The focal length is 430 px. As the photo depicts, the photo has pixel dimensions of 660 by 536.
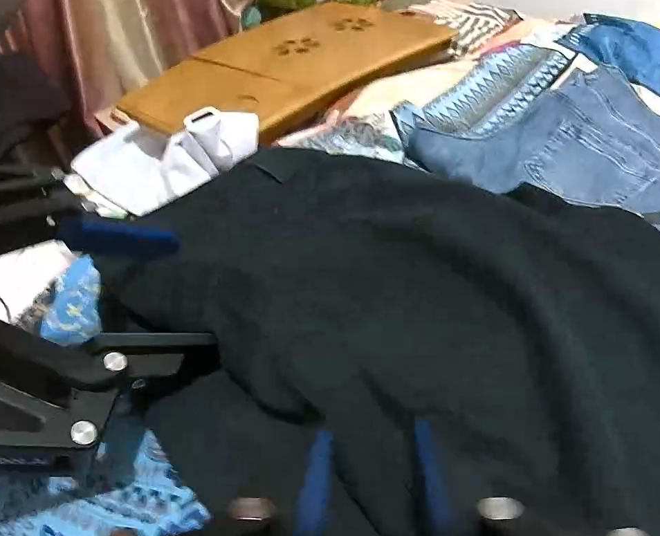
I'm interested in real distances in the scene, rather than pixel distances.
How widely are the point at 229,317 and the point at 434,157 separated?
0.889ft

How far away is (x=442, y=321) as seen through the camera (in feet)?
0.473

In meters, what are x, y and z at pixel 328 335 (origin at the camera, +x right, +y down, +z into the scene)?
(-0.001, 0.024, 0.148)

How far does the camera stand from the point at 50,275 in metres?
0.501

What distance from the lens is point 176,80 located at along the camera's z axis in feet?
2.027

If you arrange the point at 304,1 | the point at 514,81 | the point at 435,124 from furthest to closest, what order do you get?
the point at 304,1, the point at 514,81, the point at 435,124

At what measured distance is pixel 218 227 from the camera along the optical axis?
0.267 m

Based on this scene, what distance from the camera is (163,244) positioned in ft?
0.592

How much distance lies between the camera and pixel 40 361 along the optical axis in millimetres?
100

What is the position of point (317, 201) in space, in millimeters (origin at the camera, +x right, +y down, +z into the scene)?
(-8, -42, 268)

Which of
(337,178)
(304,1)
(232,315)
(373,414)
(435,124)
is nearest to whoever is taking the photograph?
(373,414)

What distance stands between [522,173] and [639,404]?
0.964 feet

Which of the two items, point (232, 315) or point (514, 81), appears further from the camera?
point (514, 81)

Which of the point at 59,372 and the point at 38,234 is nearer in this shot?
the point at 59,372

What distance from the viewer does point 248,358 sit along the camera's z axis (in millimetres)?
144

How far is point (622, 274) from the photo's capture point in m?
0.140

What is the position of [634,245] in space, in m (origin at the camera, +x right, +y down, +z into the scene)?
(0.147, -0.016, 0.171)

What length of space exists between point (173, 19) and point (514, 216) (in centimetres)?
154.7

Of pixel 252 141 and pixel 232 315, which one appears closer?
pixel 232 315

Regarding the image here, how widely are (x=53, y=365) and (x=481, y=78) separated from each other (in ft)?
1.702

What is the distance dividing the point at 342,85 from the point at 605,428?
53.7cm

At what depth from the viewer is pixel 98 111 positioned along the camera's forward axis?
125.3cm

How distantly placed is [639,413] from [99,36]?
61.99 inches
